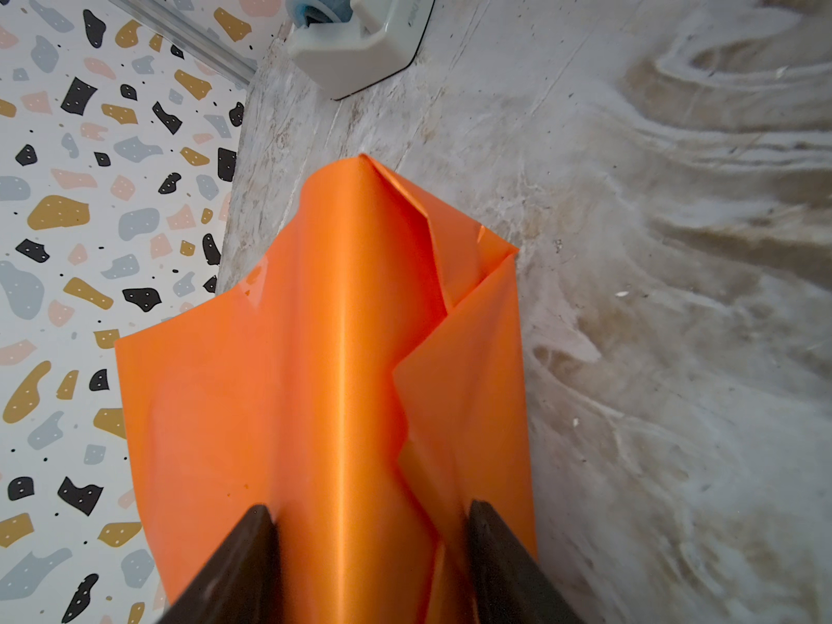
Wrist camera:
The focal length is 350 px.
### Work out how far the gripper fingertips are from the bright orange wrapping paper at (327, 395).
1.7 inches.

